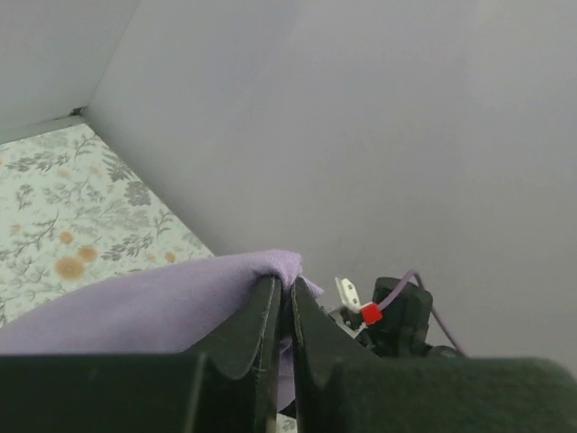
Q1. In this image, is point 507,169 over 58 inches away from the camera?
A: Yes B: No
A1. B

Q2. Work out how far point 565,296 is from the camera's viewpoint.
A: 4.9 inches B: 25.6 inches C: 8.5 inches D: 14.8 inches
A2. B

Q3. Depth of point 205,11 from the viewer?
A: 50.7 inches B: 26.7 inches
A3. B

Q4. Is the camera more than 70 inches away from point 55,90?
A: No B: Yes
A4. A

